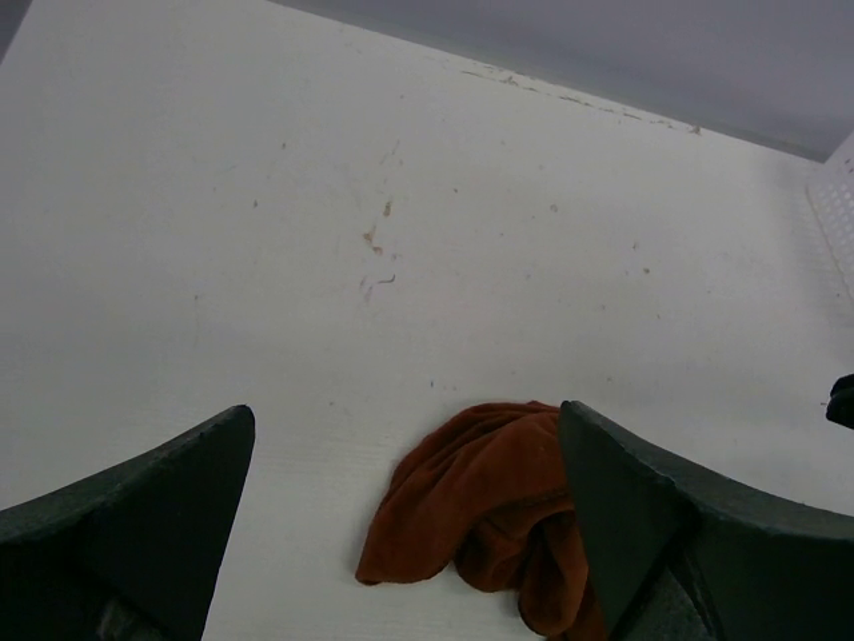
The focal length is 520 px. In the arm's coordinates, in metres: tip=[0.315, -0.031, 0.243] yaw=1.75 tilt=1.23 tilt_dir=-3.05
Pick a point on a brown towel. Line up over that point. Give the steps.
Brown towel: at (478, 500)
Spot straight below the gripper: (333, 480)
Gap right in the picture ≈ 0.082 m
Gap up in the picture ≈ -0.015 m
Picture right, in the arm's axes = (cos(yaw), sin(yaw)) = (cos(1.75), sin(1.75)) = (-0.178, 0.984)
Picture up, in the arm's axes = (-sin(yaw), cos(yaw)) = (-0.984, -0.178)
Move = gap right × picture right + gap up × picture up = 0.082 × (-0.178, 0.984) + (-0.015) × (-0.984, -0.178) = (0.000, 0.083) m
Goal = tip + move = (0.315, -0.031) + (0.000, 0.083) = (0.315, 0.052) m
Distance to move = √(0.000² + 0.083²) = 0.083 m
Lined up before the move (within 0.02 m)? 0.083 ≥ 0.02, so no
